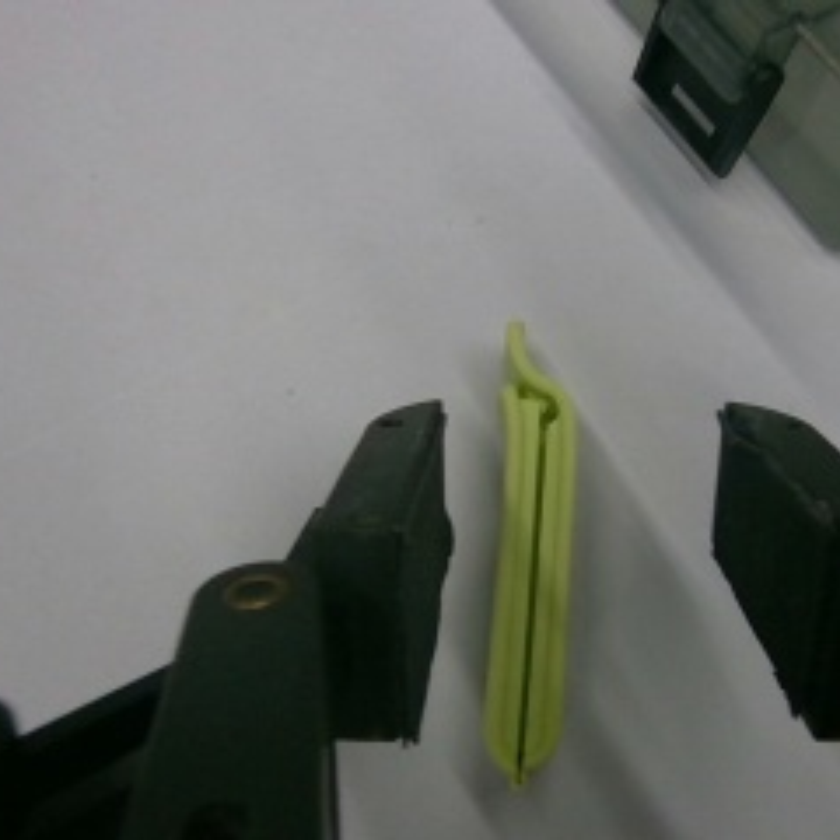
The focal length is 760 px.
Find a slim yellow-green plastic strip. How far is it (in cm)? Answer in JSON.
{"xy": [533, 579], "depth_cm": 11.4}
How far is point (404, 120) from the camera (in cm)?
14.7
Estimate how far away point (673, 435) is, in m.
0.127
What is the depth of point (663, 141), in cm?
14.8
